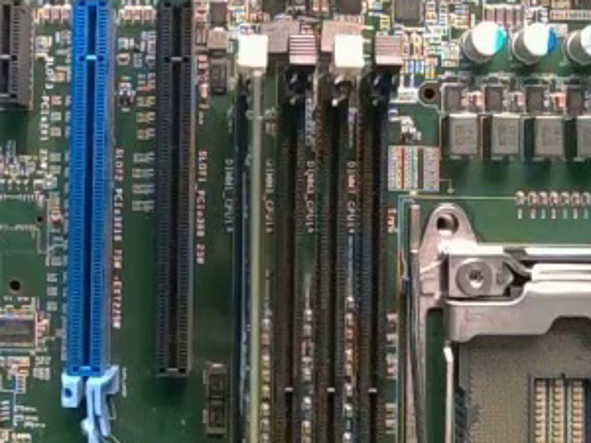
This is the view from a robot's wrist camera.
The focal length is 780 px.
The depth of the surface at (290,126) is 0.19 meters.
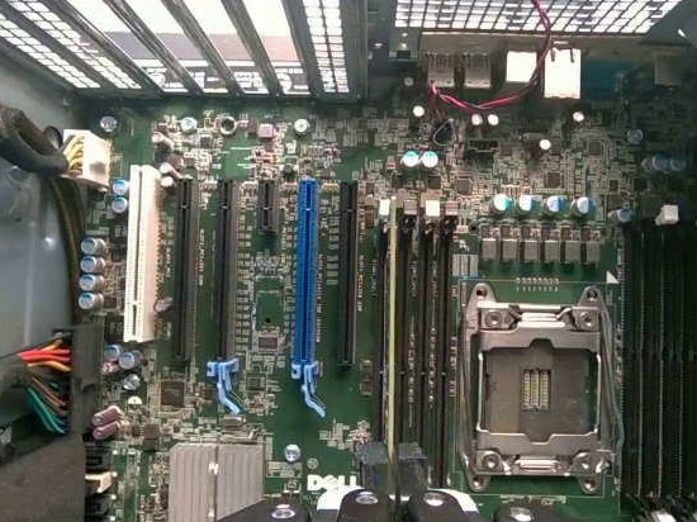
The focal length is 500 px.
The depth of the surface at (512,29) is 0.22 meters.
